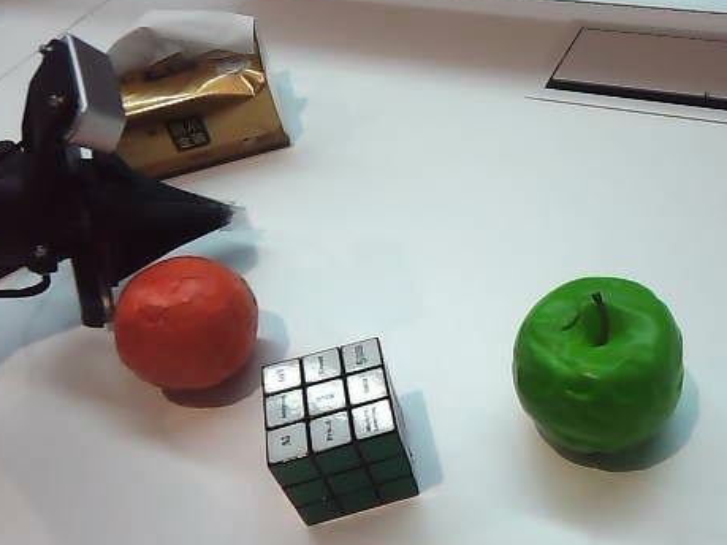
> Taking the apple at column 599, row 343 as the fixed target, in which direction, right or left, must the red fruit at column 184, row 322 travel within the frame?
Right.
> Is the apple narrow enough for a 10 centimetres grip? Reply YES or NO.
YES.
